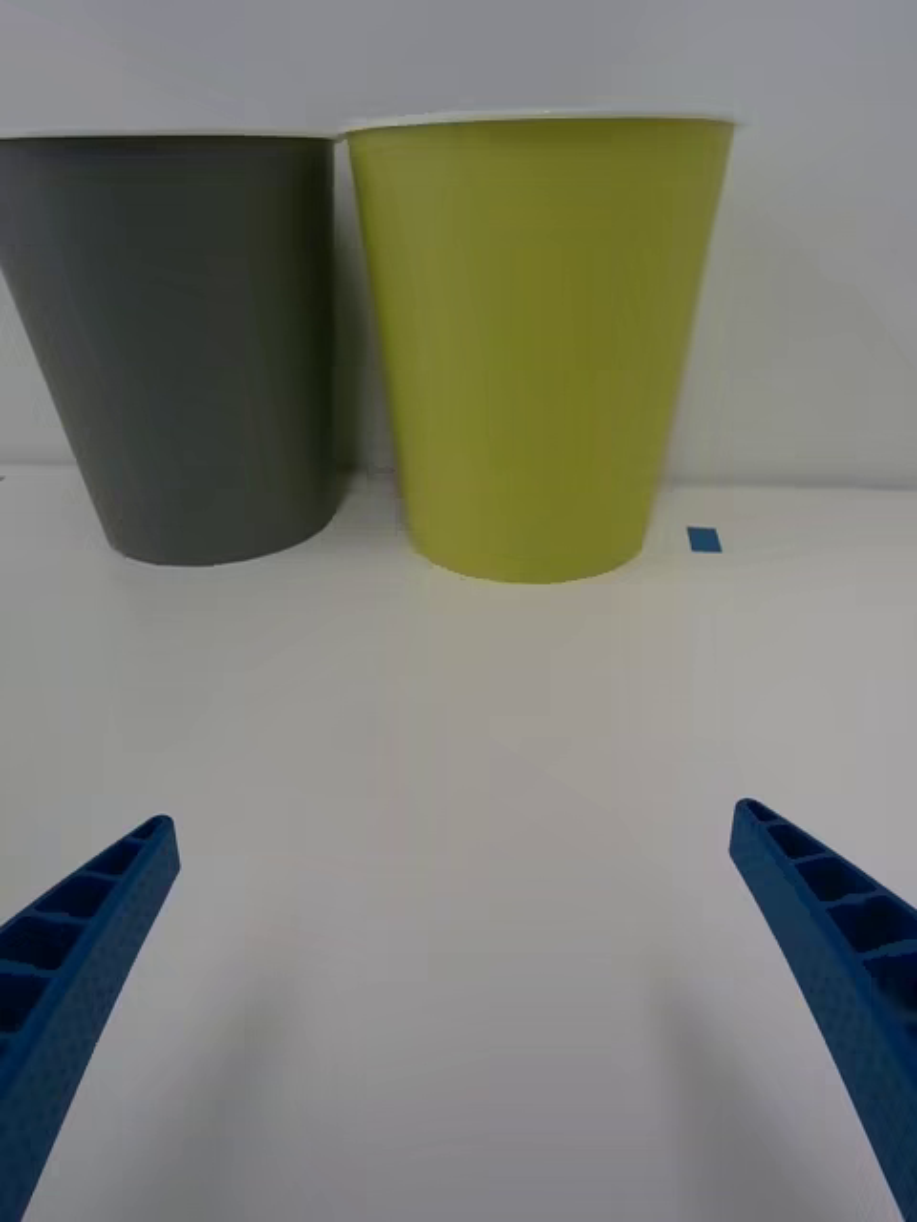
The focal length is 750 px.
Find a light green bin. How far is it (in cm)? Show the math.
Pixel: (537, 346)
Opposite edges: (540, 119), (540, 583)
Apparent span = 583 − 119 = 464 px
Physical span ≈ 22.7 cm
Distance = focal length × physical span ÷ apparent span = 750 × 22.7 ÷ 464 = 36.7 cm
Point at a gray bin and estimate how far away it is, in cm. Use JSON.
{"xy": [182, 346], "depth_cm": 38.9}
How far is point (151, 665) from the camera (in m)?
0.370
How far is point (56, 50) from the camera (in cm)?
46.6
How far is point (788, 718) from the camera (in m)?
0.325
